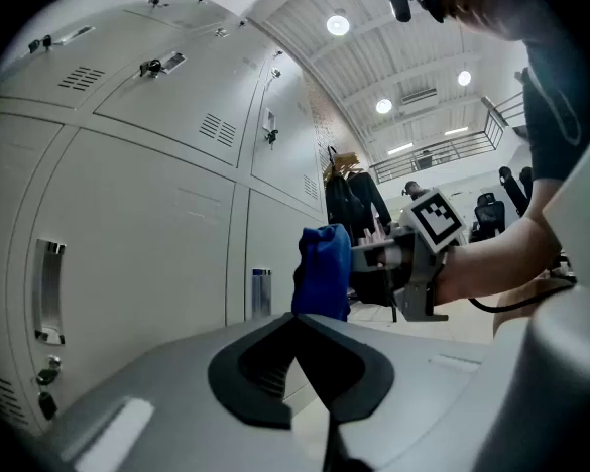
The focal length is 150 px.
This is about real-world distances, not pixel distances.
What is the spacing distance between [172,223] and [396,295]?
0.297 m

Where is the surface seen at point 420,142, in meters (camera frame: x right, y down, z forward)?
(3.647, -2.771, 3.330)

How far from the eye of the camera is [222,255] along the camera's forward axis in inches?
8.18

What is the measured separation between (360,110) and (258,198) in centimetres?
483.3

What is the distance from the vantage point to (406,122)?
313.2 centimetres

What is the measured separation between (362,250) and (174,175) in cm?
26.9

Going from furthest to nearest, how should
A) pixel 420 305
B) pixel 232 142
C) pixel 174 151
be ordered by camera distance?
pixel 232 142 > pixel 174 151 > pixel 420 305

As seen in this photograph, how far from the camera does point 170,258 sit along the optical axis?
0.154 meters

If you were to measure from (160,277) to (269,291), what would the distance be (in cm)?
16.9

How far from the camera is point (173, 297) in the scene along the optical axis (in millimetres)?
146

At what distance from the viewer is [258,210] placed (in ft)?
0.915

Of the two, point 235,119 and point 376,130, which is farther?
point 376,130

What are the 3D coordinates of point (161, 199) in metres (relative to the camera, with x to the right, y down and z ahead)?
(-0.170, -0.049, 0.156)

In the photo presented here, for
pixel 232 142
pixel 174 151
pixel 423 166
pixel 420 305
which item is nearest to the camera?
pixel 420 305

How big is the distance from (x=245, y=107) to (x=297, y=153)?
0.197 m

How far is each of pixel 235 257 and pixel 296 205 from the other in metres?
0.207

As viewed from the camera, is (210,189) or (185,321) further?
(210,189)

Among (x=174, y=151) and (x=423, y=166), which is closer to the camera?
(x=174, y=151)

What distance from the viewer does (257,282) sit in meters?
0.242

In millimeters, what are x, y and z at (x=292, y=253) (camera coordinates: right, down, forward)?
(-4, 38, 326)

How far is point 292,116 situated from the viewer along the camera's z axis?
488 millimetres

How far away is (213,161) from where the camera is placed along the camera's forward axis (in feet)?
0.733

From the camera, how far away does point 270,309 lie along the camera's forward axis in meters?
0.248
